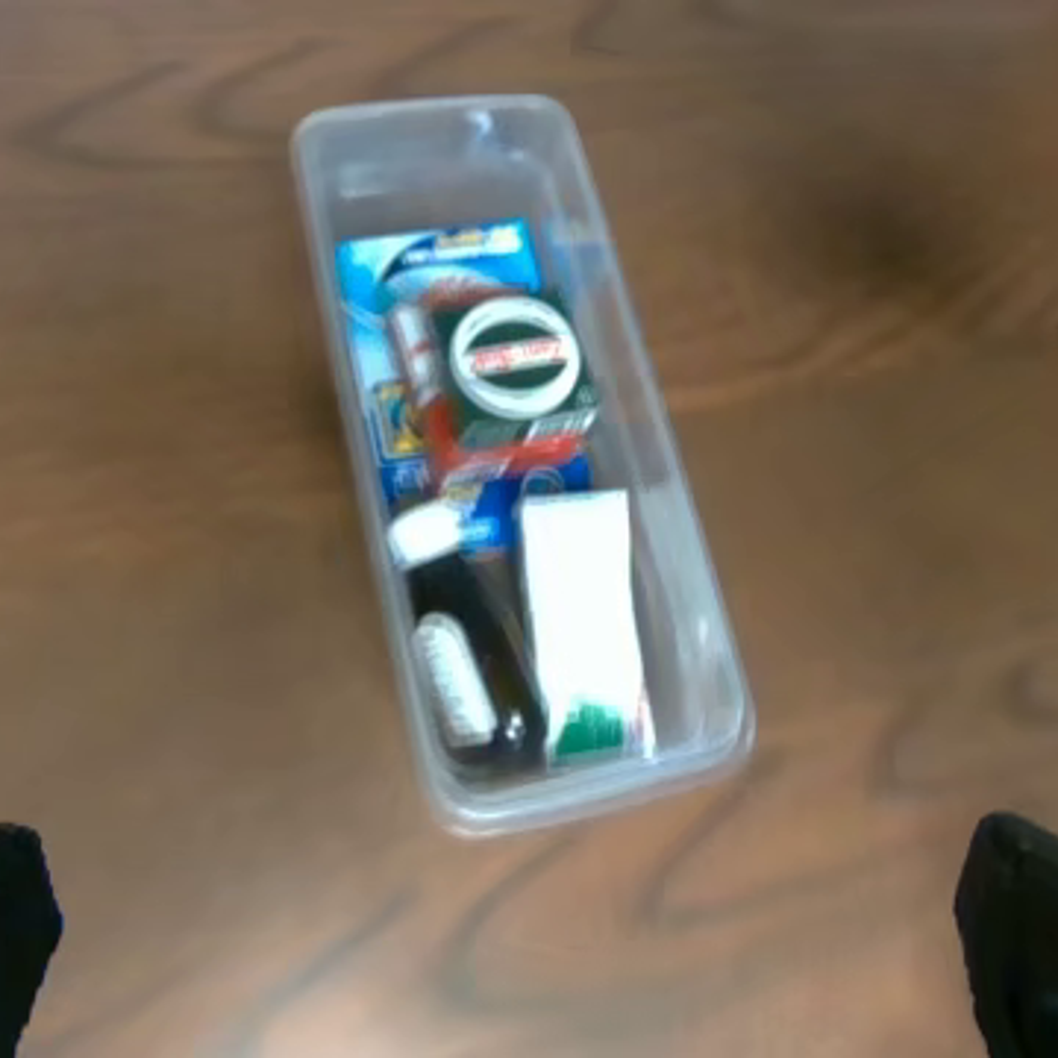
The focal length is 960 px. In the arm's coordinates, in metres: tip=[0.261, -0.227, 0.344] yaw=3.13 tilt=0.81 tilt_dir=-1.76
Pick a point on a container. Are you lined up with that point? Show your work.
Container: pixel (427, 163)
Spot straight below the gripper: (331, 860)
Offset right in the image ≈ 0.021 m
Offset up in the image ≈ 0.315 m
Image right, in the arm's axes = (cos(yaw), sin(yaw)) = (cos(3.13), sin(3.13)) = (-1.000, 0.012)
Image up, in the arm's axes = (-sin(yaw), cos(yaw)) = (-0.012, -1.000)
Move = offset right × image right + offset up × image up = 0.021 × (-1.000, 0.012) + 0.315 × (-0.012, -1.000) = (-0.025, -0.315) m
Target = tip + move = (0.261, -0.227) + (-0.025, -0.315) = (0.236, -0.542) m
Length of the move = √((-0.025)² + (-0.315)²) = 0.316 m
Lined up (within 0.02 m)? 0.316 ≥ 0.02, so no
